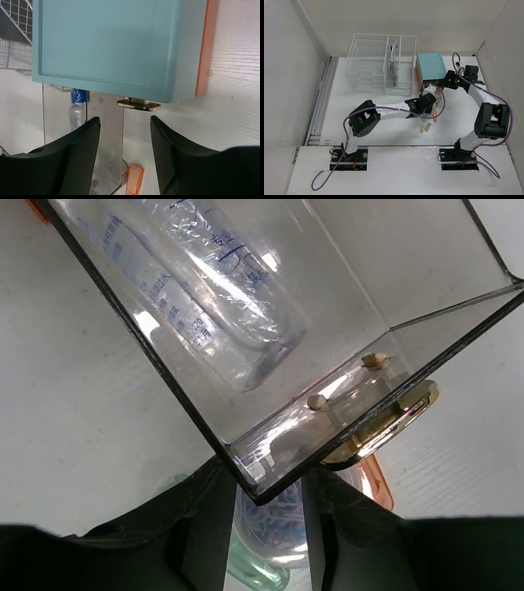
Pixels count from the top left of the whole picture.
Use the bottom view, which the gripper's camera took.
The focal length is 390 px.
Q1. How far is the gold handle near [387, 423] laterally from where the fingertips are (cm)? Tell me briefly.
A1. For the gold handle near [387, 423]: 4.0 cm to the right.

